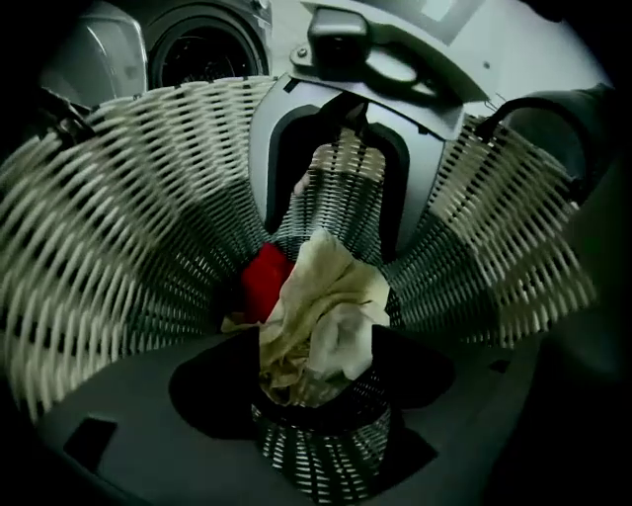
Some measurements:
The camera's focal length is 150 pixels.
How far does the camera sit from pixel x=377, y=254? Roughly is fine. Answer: ~0.26 m.
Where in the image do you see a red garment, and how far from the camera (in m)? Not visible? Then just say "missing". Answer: x=264, y=282, 0.25 m
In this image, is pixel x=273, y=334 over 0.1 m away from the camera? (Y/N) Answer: Y.
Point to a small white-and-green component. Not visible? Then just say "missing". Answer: missing
